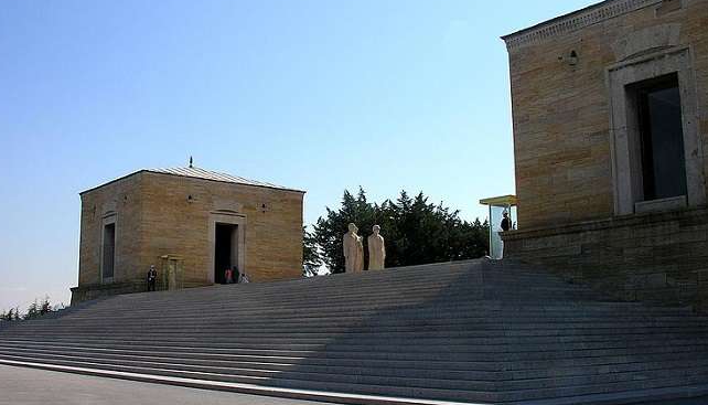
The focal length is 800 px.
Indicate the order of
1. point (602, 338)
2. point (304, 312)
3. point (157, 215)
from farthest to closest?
point (157, 215) > point (304, 312) > point (602, 338)

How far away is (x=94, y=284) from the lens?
104 ft

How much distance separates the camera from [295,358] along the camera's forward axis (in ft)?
41.9

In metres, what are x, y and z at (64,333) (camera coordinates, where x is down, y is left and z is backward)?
(3.47, 7.66, -20.93)

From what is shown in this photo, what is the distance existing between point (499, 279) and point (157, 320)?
8858mm

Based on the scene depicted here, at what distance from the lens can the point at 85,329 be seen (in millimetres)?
20829

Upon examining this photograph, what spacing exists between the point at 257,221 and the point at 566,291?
58.9 feet

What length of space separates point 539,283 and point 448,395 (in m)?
6.71

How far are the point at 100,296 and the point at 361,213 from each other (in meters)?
17.0

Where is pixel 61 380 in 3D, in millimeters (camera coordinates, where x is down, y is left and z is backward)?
(3083, 5084, -13734)

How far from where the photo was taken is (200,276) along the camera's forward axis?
98.4 feet

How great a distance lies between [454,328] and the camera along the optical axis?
11.7 m

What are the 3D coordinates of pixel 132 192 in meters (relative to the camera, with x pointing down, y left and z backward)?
(-0.37, 8.30, -29.72)

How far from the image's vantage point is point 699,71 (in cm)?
1653

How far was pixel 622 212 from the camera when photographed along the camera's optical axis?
57.2ft

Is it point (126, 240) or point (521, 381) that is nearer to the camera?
point (521, 381)

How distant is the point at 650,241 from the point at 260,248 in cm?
1819

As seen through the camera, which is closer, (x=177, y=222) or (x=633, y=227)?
(x=633, y=227)

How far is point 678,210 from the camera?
16.0m

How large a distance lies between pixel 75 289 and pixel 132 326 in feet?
47.9

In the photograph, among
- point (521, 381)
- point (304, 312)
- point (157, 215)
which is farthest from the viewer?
point (157, 215)

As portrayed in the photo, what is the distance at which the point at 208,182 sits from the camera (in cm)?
3078

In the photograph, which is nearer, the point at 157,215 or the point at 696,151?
the point at 696,151
